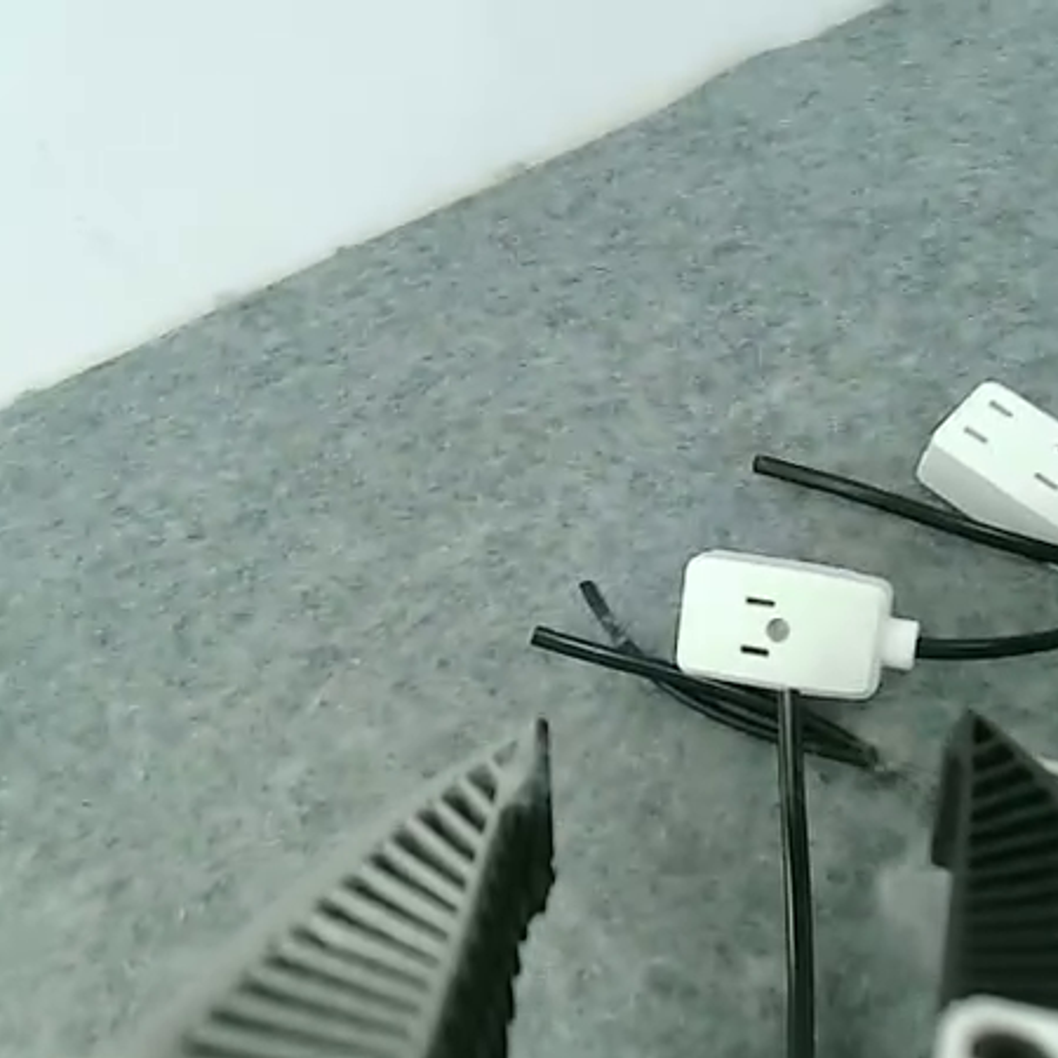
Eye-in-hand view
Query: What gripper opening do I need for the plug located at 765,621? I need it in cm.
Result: 3.0 centimetres
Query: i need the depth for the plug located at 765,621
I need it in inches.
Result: 10.0 inches
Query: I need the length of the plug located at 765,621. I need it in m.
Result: 0.056 metres
